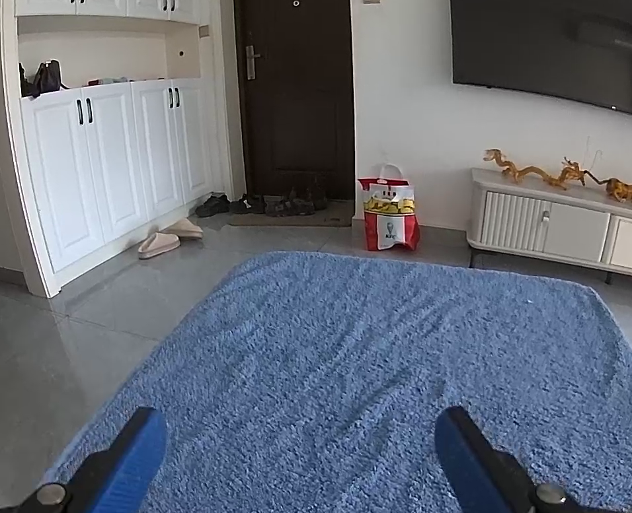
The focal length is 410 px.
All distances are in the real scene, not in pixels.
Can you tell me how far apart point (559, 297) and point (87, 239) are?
199.1 cm

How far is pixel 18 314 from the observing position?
4.961ft

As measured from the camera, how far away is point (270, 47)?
252.8 cm

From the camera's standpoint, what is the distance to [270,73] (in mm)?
2598

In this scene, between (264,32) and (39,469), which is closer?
(39,469)

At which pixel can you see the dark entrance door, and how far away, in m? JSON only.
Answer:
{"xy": [294, 67], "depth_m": 2.521}

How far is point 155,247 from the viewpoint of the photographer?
6.535 feet

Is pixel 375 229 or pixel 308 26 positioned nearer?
pixel 375 229

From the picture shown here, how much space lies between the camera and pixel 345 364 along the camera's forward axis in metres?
0.42

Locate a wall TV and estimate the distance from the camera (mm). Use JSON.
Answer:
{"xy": [592, 21], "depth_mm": 1270}

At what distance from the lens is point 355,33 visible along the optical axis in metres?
1.77

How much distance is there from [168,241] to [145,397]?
1.80m

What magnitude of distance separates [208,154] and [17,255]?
1466mm

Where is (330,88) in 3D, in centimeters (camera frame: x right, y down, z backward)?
(9.8, -110.2, -248.4)

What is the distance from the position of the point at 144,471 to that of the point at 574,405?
405mm

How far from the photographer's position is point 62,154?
5.200ft

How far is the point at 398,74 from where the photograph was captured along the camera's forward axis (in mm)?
1763

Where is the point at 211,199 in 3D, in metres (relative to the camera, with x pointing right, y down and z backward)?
(-0.692, -0.393, -2.641)

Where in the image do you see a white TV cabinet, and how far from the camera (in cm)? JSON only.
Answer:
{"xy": [618, 239], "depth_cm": 139.1}

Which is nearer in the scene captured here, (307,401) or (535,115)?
(307,401)

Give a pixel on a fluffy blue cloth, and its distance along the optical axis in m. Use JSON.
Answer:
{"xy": [360, 424], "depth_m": 0.336}
